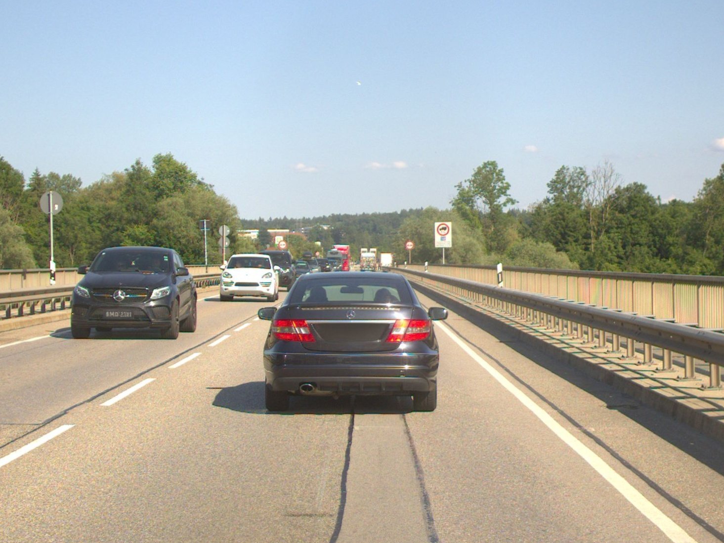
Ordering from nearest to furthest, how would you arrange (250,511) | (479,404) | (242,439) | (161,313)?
(250,511) < (242,439) < (479,404) < (161,313)

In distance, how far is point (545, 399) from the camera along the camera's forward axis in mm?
18592

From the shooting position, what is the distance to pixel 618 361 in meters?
22.5

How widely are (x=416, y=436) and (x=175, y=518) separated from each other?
5035 millimetres

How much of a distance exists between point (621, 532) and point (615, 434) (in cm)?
558

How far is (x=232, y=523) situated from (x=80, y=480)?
6.82 feet

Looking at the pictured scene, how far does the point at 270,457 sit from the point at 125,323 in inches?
730

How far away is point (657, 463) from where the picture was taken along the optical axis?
1281 cm

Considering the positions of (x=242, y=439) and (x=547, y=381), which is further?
(x=547, y=381)

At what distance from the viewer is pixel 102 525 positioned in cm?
966

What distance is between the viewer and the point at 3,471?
1205 centimetres

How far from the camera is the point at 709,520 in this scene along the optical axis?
1011 centimetres

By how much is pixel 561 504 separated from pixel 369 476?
6.20ft

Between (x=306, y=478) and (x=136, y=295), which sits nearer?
(x=306, y=478)

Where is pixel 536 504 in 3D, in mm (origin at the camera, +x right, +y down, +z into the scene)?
(1100, 1455, 10646)

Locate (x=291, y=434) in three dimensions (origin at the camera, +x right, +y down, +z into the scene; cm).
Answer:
(-63, 145, 1521)

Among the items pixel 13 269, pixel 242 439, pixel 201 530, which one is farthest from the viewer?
pixel 13 269

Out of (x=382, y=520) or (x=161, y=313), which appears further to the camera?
(x=161, y=313)

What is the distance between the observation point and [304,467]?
12438 mm

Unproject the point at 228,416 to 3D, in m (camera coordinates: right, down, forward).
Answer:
(-1.29, 1.40, 16.43)

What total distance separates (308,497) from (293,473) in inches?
49.3

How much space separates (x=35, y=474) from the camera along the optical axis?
11.9 meters

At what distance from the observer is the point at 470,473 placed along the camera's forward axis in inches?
478
